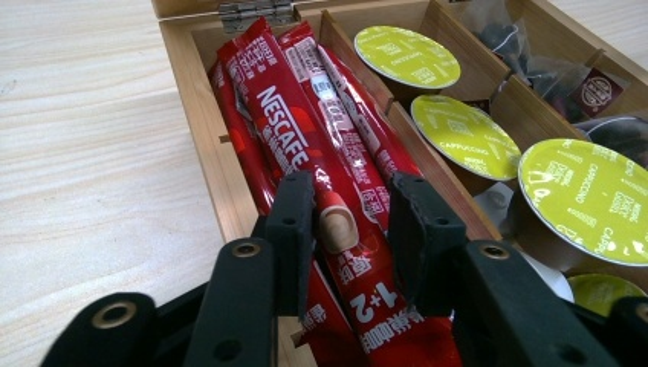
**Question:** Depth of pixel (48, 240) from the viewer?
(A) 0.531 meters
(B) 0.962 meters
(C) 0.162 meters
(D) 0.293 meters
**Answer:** C

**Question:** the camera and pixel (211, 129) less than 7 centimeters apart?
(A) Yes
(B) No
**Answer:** B

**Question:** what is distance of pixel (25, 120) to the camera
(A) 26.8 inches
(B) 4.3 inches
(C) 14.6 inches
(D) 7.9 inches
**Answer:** D

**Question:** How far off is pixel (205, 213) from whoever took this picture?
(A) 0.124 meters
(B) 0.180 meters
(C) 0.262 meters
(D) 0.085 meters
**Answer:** B

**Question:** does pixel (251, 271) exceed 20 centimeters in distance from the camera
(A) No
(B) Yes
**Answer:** A

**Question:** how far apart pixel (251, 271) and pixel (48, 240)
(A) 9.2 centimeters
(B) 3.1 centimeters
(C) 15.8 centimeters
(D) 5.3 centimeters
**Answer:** C

